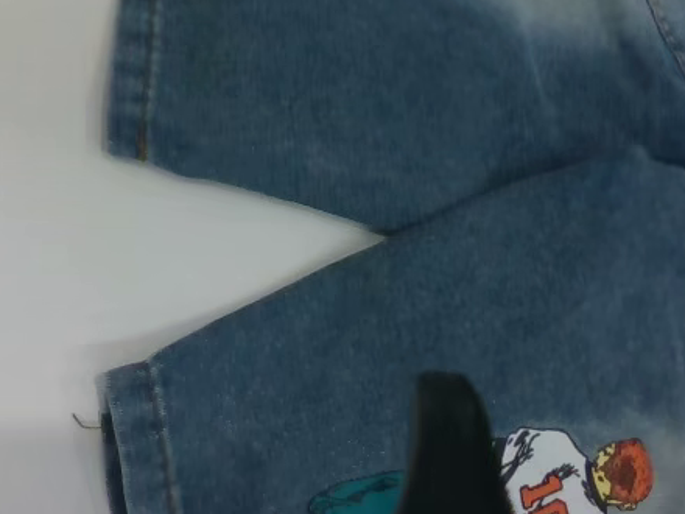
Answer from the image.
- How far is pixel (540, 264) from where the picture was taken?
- Maybe 15.3 in.
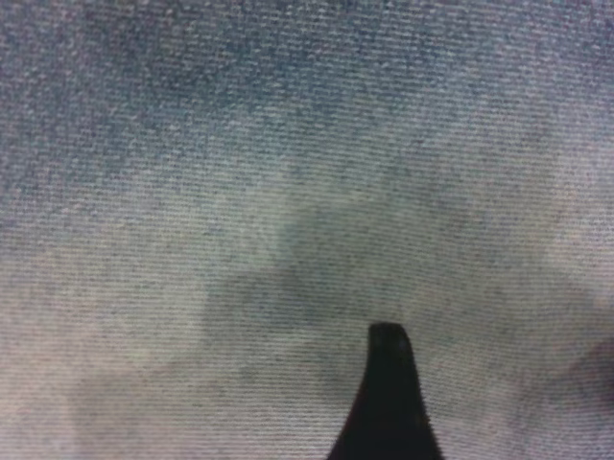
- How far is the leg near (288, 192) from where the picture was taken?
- Maybe 4.7 in.
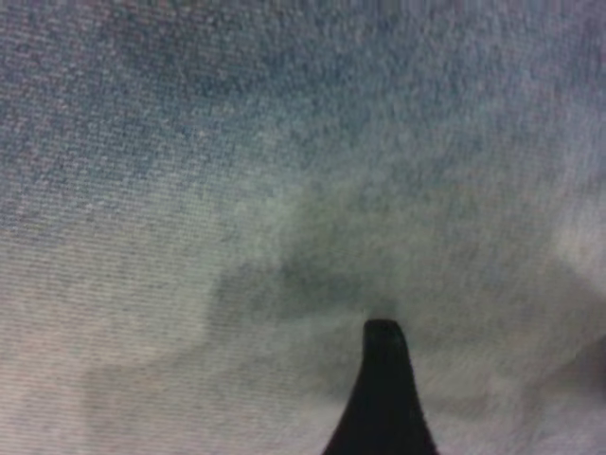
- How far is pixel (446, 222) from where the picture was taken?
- Maybe 4.8 in.
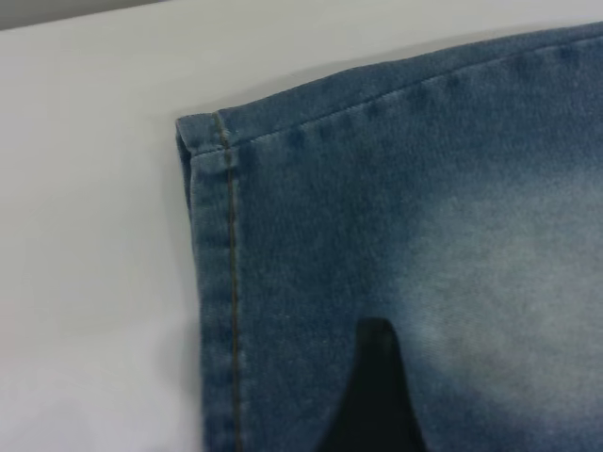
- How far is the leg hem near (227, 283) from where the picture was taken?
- Maybe 9.1 in.
